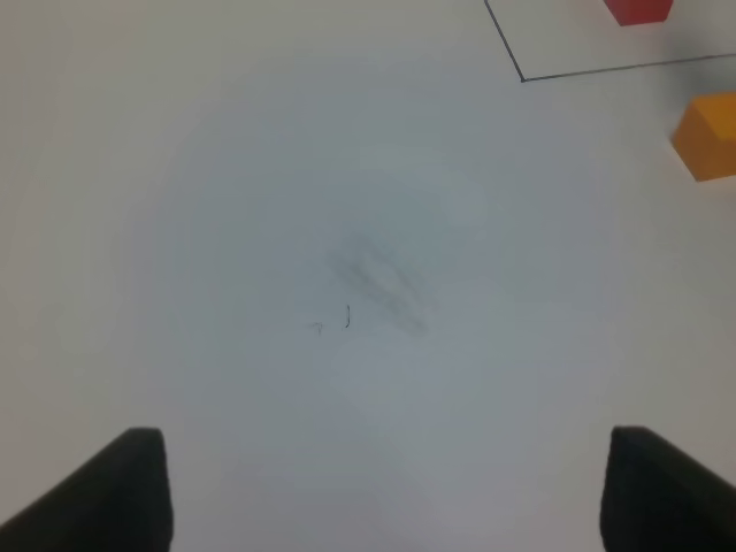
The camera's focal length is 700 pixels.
Question: how far in front of the tool tip is the orange cube, along the approach
(Unit: cm) Just the number.
Answer: 34.5

Question: From the jaws, how far left or right is the orange cube, in cm? Just the number. Use signs: + is left.
Answer: -20.9

